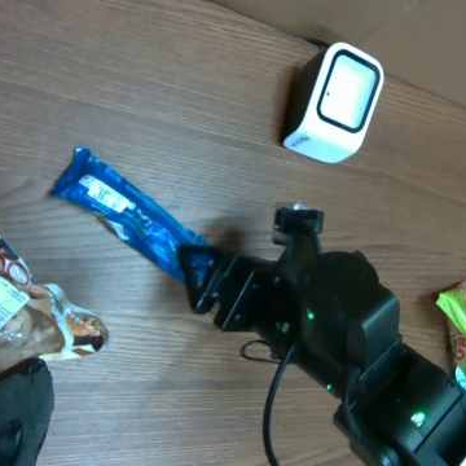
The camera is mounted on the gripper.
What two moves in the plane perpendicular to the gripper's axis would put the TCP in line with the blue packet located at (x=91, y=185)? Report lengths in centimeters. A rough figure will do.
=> 17 left and 6 down
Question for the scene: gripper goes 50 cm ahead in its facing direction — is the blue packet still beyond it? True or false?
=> false
